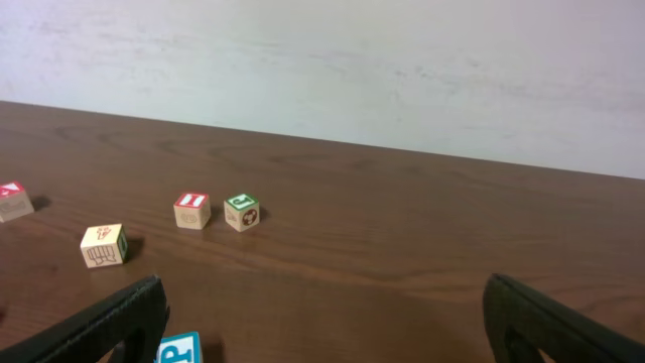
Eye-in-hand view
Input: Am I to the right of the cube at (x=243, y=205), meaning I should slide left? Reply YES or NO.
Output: YES
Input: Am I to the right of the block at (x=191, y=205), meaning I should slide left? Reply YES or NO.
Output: YES
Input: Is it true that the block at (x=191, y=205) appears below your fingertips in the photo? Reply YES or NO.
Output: NO
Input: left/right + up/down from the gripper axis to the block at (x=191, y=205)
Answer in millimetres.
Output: left by 144mm / down by 106mm
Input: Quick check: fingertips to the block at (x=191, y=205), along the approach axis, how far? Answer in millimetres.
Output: 247mm
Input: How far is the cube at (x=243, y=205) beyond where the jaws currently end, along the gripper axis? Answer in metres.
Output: 0.255m
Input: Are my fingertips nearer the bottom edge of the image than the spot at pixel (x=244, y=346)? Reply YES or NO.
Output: NO
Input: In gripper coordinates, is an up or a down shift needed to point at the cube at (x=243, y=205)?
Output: down
